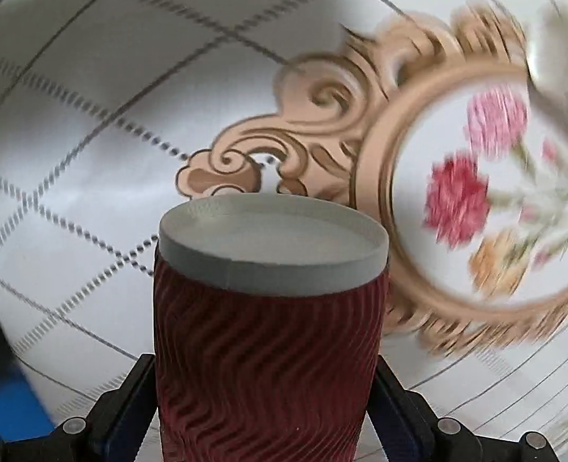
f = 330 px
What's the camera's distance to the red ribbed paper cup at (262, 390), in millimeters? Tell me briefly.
The red ribbed paper cup at (262, 390) appears at a camera distance of 73 mm.

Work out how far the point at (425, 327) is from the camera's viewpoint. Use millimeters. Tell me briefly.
The estimated depth of the point at (425, 327) from the camera is 196 mm.

